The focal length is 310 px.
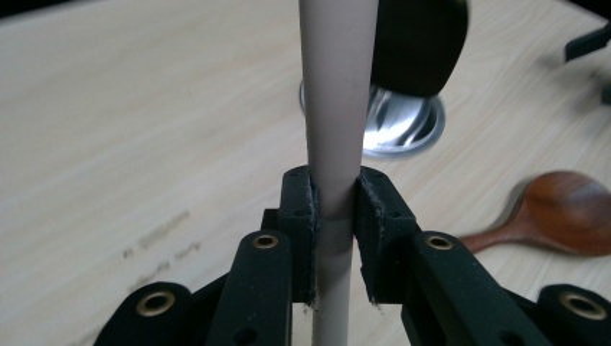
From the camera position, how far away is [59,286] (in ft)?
0.64

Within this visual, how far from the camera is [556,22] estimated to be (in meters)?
0.45

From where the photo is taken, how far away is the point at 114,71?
30.5 cm

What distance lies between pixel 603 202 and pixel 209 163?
33.1cm

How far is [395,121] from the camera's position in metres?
0.30

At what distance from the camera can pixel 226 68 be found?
32.5 centimetres

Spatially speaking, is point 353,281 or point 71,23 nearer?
point 353,281

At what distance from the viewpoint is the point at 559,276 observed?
0.23 meters

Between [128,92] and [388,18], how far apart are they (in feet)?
0.79

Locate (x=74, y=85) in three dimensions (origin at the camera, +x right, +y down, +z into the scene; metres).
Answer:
(-0.216, -0.082, 0.289)

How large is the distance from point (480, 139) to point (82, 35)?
42.5 cm

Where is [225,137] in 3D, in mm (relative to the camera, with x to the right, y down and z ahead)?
(-70, -31, 274)

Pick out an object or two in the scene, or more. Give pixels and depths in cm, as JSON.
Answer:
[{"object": "pale beige ladle", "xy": [335, 108], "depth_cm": 7.6}, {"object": "dark wooden spoon", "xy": [555, 216], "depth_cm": 25.3}]

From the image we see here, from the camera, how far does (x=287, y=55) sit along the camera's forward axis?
13.69 inches

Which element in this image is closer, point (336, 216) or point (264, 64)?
point (336, 216)

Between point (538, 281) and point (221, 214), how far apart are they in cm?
24.1

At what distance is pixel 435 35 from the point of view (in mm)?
176

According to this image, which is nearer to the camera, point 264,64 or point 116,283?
point 116,283
